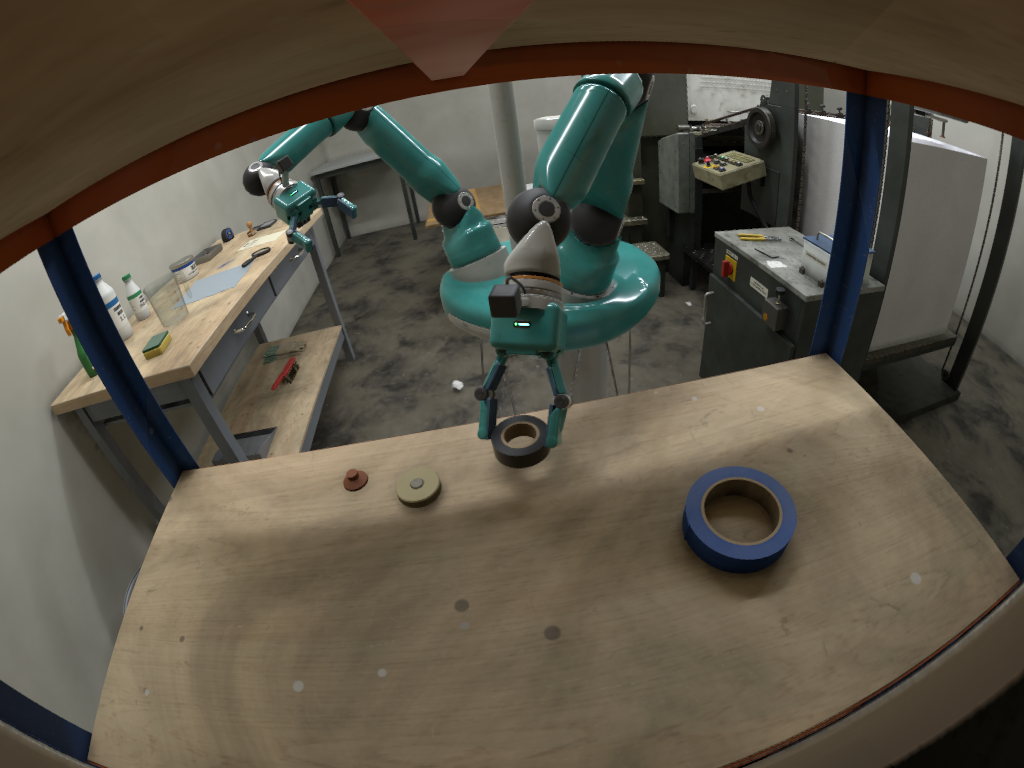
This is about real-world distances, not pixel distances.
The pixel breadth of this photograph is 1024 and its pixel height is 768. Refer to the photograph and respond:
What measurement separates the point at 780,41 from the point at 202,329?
1394mm

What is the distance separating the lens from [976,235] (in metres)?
1.887

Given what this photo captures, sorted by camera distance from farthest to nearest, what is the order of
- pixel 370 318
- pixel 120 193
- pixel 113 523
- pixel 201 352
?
pixel 370 318, pixel 113 523, pixel 201 352, pixel 120 193

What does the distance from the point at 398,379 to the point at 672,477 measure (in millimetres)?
2079

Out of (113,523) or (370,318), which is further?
(370,318)

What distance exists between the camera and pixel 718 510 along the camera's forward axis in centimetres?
42.3

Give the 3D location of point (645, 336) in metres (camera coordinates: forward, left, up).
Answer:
(2.426, -0.718, 0.256)

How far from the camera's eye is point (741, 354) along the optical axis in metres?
1.582

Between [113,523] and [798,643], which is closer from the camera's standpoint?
[798,643]

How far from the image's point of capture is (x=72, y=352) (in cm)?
106.3

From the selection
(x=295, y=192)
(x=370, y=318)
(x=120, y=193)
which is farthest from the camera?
(x=370, y=318)

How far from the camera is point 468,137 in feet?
14.436

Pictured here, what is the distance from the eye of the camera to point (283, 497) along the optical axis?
20.11 inches

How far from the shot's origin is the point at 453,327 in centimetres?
276.8

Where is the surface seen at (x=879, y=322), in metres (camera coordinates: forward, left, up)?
(1.458, -1.482, 0.248)

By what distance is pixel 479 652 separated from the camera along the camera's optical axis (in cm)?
34.3

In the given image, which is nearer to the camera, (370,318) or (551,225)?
(551,225)

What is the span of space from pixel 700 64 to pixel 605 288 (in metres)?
0.591

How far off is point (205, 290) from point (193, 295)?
0.173 ft

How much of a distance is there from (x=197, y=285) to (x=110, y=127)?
1.727 meters

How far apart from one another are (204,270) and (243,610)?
1.793m

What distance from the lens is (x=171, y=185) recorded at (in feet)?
5.537

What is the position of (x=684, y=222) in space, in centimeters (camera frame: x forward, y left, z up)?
(258.8, -105.1, 98.4)
